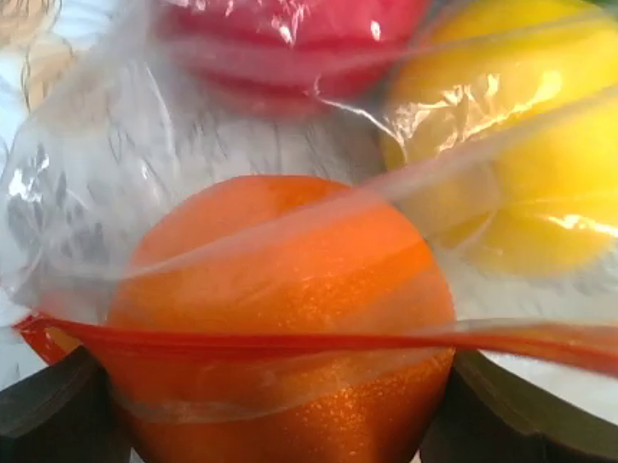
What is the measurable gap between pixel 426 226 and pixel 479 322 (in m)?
0.043

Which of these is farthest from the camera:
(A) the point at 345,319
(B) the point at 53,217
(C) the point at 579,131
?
(B) the point at 53,217

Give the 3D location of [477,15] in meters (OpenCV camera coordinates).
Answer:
(0.044, -0.057, 0.153)

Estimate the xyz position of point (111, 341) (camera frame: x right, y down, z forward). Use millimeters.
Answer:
(-36, 20, 101)

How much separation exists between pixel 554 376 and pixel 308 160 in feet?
0.355

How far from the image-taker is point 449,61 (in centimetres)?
15.0

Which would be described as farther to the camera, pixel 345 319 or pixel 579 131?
pixel 579 131

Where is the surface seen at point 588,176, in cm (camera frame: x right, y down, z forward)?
(7.1, -1.4, 14.8)

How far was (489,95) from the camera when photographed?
5.79 inches

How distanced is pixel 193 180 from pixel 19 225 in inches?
2.19

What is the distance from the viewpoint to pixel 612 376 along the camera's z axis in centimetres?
19.0

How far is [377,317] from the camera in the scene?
9.8 cm

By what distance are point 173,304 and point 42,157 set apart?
0.106 metres

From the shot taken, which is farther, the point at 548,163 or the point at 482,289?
the point at 482,289

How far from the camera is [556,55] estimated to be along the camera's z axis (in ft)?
0.477

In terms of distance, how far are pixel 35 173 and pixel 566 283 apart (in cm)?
17.9

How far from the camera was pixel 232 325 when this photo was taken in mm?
92

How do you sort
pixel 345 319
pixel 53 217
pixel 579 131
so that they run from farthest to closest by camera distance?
pixel 53 217
pixel 579 131
pixel 345 319

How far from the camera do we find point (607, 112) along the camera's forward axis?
146 mm

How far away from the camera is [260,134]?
18.7cm

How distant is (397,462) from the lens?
105mm

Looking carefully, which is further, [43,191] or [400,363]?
[43,191]

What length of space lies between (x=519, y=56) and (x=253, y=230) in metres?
0.089
